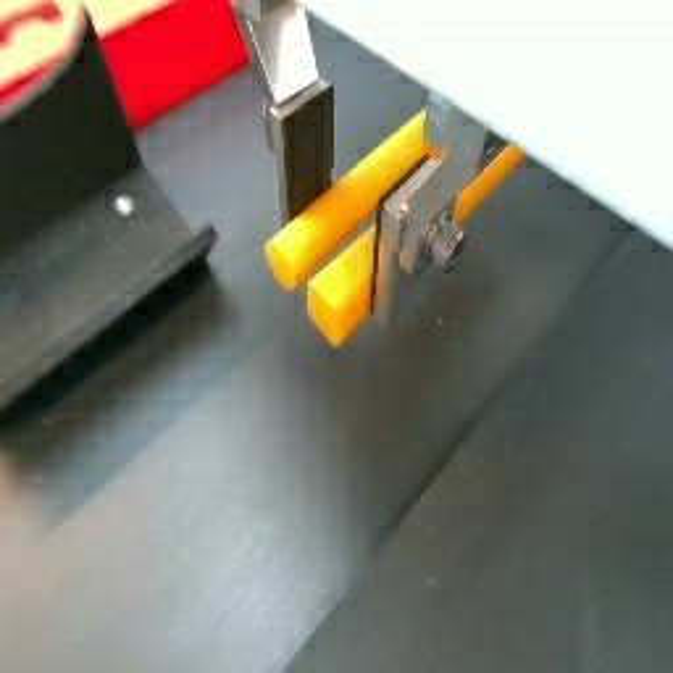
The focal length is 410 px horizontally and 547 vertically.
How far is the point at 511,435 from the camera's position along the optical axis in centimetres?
15.7

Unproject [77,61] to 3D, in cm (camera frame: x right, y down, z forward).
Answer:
(-12.6, -10.4, 20.4)

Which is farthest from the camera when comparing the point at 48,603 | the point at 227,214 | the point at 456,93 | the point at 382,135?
the point at 382,135

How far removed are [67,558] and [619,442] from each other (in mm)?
204

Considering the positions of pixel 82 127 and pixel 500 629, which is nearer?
pixel 500 629

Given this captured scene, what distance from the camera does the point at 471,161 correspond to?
102mm

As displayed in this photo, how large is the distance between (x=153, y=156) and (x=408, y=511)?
228 mm

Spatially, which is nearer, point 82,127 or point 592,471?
point 592,471

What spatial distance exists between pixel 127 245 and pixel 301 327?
104 mm

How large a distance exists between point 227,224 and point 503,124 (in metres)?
0.197

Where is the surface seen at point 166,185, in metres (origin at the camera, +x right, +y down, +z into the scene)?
(-0.101, -0.071, 0.255)

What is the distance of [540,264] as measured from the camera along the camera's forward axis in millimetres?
220

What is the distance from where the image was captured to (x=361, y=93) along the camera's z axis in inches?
11.48

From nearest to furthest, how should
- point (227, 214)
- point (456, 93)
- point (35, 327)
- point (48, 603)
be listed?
point (456, 93), point (48, 603), point (35, 327), point (227, 214)

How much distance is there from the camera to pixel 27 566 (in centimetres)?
16.1

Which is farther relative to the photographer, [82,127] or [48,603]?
[82,127]

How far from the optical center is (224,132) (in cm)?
27.6

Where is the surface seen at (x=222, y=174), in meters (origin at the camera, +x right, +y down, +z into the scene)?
(-0.067, -0.076, 0.258)

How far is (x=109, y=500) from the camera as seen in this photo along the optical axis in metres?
0.171

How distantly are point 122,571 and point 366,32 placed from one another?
0.165 metres

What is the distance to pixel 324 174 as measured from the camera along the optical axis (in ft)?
0.475

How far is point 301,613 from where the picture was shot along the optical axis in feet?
0.497

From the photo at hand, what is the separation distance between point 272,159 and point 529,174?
0.161m
